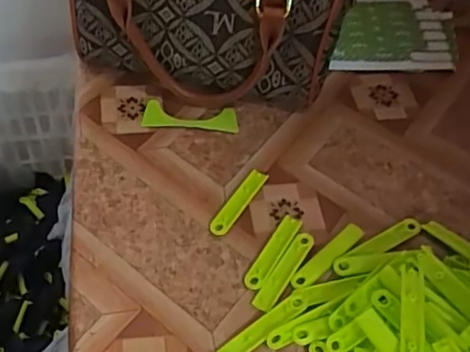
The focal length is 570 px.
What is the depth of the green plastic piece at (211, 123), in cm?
52.2
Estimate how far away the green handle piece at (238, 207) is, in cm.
46.3
